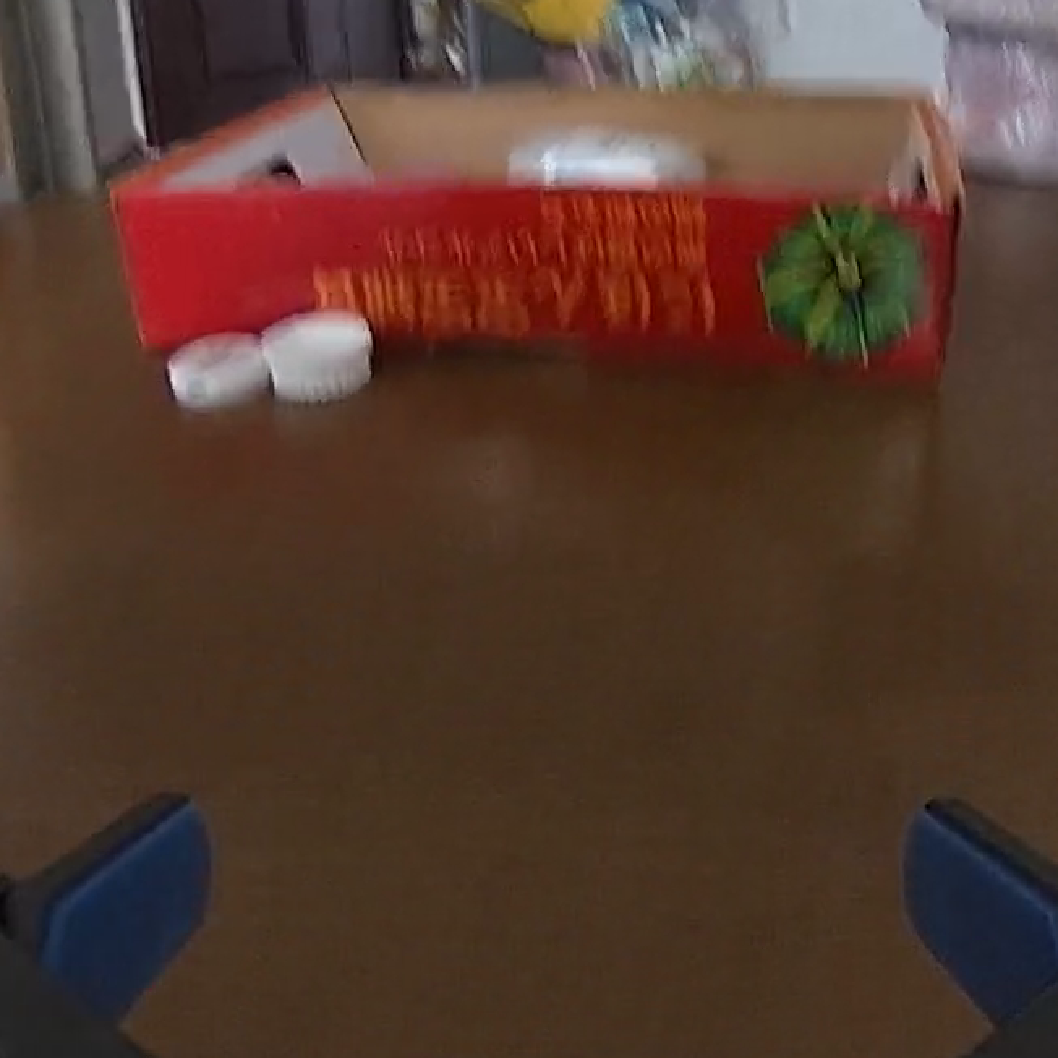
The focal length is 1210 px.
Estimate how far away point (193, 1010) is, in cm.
19.6
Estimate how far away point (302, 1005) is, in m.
0.198
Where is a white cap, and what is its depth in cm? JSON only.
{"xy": [219, 371], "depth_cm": 43.3}
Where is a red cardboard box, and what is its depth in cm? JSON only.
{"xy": [814, 247], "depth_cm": 40.2}
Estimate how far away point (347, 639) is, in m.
0.297
